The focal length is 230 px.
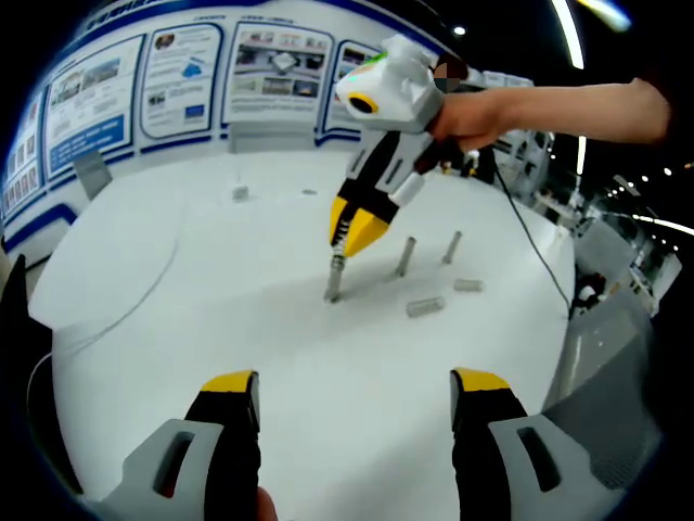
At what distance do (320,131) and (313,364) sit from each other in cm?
237.9

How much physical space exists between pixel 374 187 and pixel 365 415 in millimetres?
194

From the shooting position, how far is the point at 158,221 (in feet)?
1.059

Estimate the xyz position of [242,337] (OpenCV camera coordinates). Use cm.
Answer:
(-10.5, 6.9, 19.8)

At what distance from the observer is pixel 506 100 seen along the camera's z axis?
142 millimetres

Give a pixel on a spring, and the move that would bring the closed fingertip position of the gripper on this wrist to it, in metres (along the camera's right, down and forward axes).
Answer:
(344, 232), offset (-0.010, -0.091, 0.108)

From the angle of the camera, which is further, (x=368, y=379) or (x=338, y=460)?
(x=368, y=379)

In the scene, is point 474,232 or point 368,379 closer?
point 368,379

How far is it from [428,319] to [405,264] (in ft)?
0.281

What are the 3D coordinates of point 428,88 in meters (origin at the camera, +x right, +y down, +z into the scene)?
(0.062, -0.140, 0.135)

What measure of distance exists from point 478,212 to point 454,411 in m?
0.804

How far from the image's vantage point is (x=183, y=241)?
29.3cm

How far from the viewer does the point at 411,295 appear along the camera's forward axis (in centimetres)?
29.2

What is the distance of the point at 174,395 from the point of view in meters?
0.128

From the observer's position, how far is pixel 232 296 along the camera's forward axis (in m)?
0.234

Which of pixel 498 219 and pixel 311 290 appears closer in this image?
pixel 311 290

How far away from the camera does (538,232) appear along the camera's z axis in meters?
0.770

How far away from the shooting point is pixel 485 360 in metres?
0.218
